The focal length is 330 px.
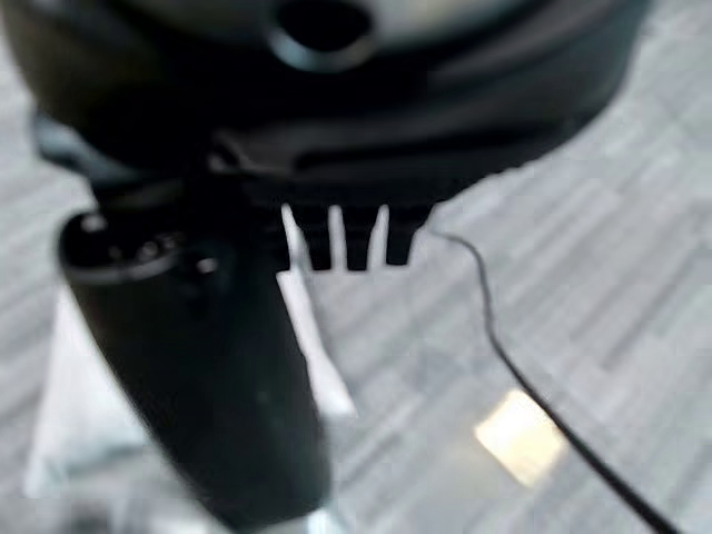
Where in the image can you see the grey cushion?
(78, 411)

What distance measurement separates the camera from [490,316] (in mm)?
697

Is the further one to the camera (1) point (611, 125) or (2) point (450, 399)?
(1) point (611, 125)

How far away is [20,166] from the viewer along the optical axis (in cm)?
78.4

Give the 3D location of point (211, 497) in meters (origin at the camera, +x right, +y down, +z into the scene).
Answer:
(-0.040, 0.062, 0.095)

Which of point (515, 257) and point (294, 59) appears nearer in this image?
point (294, 59)

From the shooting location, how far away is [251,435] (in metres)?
0.087

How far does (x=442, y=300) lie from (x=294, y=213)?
0.648 meters

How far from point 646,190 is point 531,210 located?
31.6cm

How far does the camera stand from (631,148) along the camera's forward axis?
2.934ft

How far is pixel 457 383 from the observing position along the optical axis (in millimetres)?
640

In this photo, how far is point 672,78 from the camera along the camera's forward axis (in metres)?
1.007

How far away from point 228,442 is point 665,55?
158.3 cm

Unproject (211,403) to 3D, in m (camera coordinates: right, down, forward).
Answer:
(-0.033, 0.029, 0.077)

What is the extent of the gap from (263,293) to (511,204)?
2.791ft

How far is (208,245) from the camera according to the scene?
0.067 meters

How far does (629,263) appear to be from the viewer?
0.765m
